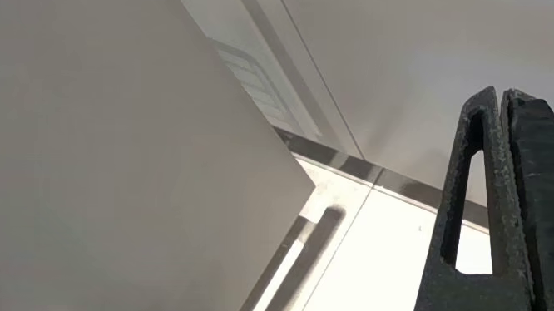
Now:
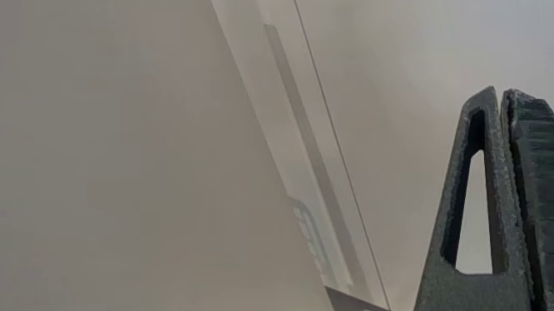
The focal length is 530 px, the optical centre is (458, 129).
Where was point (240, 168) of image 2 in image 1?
[146, 37]
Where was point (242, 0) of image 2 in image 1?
out of view
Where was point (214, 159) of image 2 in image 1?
[101, 33]
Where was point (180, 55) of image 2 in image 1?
out of view
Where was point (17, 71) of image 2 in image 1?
out of view
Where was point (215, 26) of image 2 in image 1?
out of view
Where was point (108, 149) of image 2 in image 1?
out of view
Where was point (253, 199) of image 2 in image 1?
[174, 72]
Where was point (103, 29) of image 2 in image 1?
out of view
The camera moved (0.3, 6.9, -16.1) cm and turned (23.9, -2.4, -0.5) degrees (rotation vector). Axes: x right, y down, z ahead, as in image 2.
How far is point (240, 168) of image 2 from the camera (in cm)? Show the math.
Match in image 1: (146, 37)
Lens distortion: small
Corrected for the turn = (146, 37) rotated by (-23.9, 2.4, 0.5) degrees = (171, 259)
Disparity in y = 259 - 168 = 91 px
Pixels from centre = 259 - 129 = 130 px
Depth = (focal length * move down - pixels from centre * move ahead) / disparity = (530 * 6.9 - 130 * (-16.1)) / 91 = (3657 - (-2093)) / 91 = 5750 / 91 = 63.2 cm
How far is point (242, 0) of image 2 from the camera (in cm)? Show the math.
Match in image 1: out of view, so can't triangulate
Depth by eye ~ 62.2 cm
